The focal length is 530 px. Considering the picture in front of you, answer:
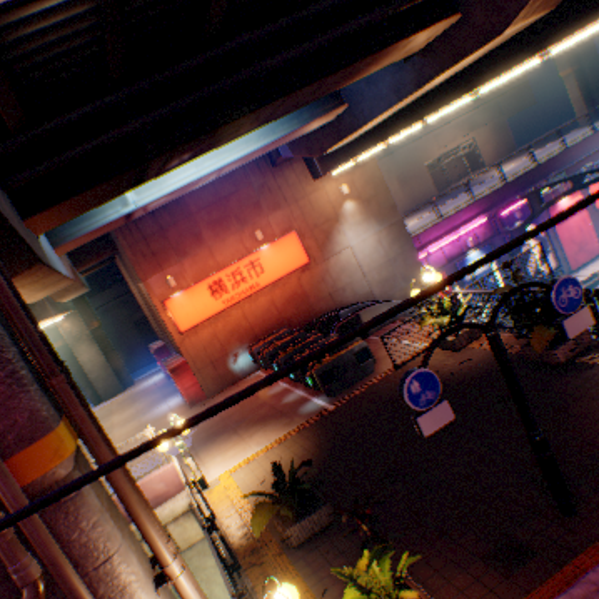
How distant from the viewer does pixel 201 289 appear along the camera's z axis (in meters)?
22.8

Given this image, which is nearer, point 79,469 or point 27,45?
point 79,469

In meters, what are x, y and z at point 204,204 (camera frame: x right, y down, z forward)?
(-4.17, -4.01, 23.03)

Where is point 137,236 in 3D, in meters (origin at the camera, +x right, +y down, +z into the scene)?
(-6.82, -2.58, 22.06)

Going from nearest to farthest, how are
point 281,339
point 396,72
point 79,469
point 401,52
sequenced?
point 79,469 < point 401,52 < point 396,72 < point 281,339

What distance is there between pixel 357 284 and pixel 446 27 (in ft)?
46.0

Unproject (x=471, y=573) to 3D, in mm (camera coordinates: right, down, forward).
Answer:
(2468, 3990, 7692)

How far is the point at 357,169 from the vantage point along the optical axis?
2554cm

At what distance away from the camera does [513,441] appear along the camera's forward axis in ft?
33.8

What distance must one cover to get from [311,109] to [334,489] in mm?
11040

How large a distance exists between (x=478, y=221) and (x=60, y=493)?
3320 centimetres

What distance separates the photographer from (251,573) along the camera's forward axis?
989 centimetres

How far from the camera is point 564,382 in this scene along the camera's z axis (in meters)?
11.5

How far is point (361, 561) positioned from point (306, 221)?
1867 centimetres

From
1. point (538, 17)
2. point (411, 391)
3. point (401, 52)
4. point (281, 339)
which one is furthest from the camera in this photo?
point (281, 339)

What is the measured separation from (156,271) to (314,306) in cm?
734

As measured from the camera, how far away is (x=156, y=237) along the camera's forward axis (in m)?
22.3

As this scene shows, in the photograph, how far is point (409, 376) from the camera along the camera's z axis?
277 inches

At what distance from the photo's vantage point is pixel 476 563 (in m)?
7.83

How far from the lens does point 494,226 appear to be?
32.5 meters

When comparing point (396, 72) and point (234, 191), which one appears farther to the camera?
point (234, 191)

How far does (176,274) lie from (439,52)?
13.7 metres

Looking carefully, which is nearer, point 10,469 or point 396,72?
point 10,469
